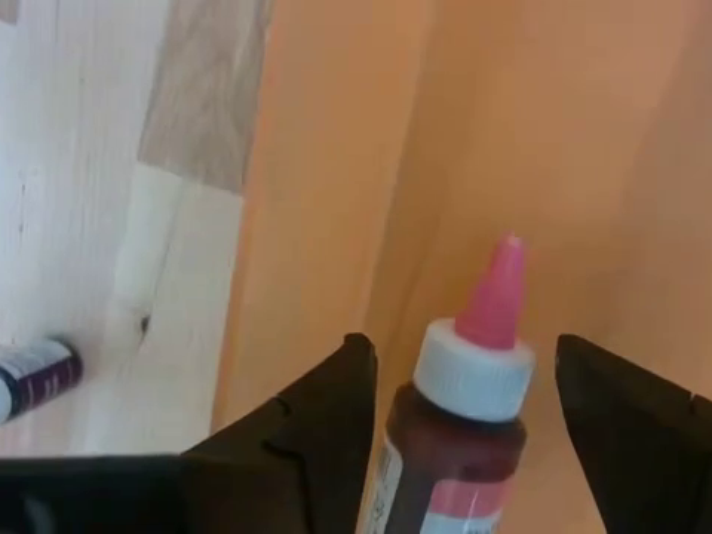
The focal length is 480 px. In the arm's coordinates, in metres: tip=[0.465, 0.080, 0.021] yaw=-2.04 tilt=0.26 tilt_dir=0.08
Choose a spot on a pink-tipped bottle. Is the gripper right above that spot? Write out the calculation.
Pink-tipped bottle: at (463, 401)
Spot straight below the gripper: (467, 352)
Offset right in the image ≈ 0.000 m
Offset up in the image ≈ -0.010 m
Image right, in the arm's axes = (cos(yaw), sin(yaw)) = (cos(-2.04), sin(-2.04)) = (-0.452, -0.892)
Image up, in the arm's axes = (-sin(yaw), cos(yaw)) = (0.892, -0.452)
Move = offset right × image right + offset up × image up = 0.000 × (-0.452, -0.892) + (-0.010) × (0.892, -0.452) = (-0.009, 0.005) m
New position = tip + move = (0.465, 0.080) + (-0.009, 0.005) = (0.456, 0.085) m
Distance to move = √((-0.009)² + 0.005²) = 0.010 m
Lined up (within 0.02 m)? 0.010 < 0.02, so yes
